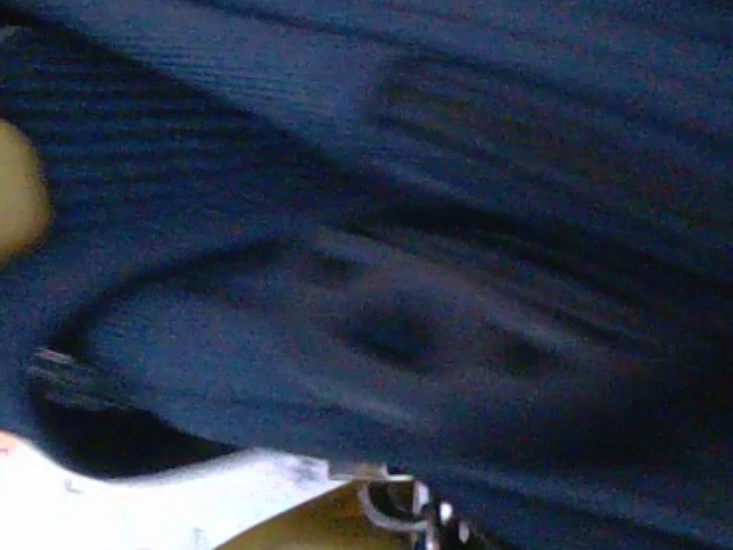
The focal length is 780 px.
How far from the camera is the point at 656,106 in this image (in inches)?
2.85

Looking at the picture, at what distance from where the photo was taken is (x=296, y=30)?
9.1cm

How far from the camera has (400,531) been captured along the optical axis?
0.078m

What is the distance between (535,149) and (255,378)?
35 millimetres

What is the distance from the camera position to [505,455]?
6.6cm

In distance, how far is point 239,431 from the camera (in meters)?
0.076

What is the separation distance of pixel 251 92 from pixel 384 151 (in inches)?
0.79

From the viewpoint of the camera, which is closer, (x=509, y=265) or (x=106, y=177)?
(x=509, y=265)

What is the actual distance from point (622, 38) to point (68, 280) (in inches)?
2.48

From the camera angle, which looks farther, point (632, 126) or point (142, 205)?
point (142, 205)

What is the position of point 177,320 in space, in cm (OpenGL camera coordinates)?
(-1.9, -0.4, -8.1)

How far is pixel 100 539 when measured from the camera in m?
0.163

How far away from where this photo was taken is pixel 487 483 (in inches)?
2.67

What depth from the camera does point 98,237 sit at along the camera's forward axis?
91 millimetres

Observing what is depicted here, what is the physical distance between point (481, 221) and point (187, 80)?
0.043 m

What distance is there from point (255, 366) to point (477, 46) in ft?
0.131

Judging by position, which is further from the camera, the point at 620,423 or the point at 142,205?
the point at 142,205

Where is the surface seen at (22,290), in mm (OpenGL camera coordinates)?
(-36, -2, -85)

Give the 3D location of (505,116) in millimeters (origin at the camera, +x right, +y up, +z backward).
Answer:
(14, 16, -77)

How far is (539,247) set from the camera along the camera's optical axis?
77 millimetres

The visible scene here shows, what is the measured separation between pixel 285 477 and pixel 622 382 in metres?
0.095
